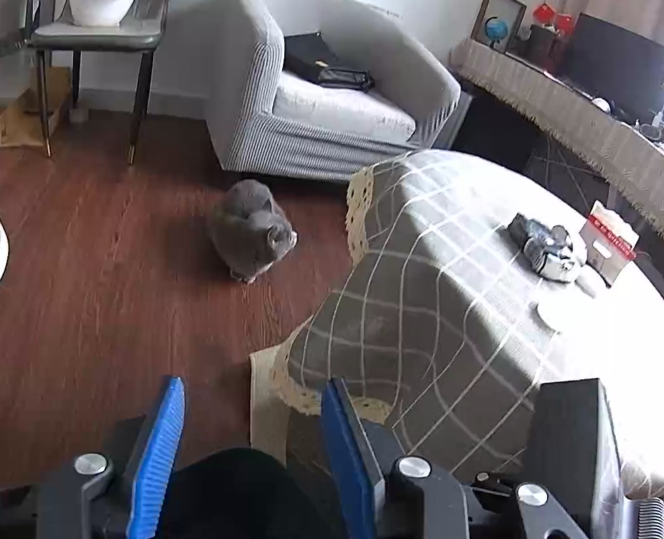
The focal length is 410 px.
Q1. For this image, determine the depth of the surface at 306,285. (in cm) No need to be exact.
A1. Estimated at 102 cm.

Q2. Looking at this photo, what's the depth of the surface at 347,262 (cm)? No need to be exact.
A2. Roughly 115 cm.

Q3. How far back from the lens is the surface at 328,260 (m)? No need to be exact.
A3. Estimated at 1.12 m.

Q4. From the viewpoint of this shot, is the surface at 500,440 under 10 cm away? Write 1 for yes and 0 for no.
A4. 0

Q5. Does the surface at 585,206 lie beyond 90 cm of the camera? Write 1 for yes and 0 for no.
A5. 1

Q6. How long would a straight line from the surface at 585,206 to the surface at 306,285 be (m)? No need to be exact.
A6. Somewhere around 1.28 m.

